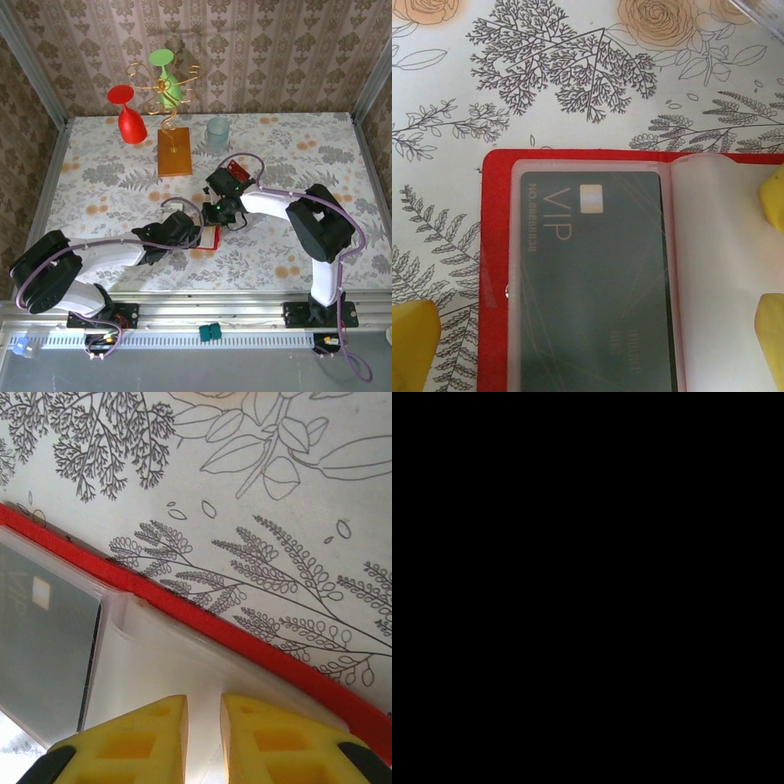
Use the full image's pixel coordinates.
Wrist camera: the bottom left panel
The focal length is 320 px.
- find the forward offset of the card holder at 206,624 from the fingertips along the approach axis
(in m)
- 0.012 metres
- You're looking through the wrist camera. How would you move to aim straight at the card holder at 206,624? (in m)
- right by 0.001 metres, up by 0.022 metres
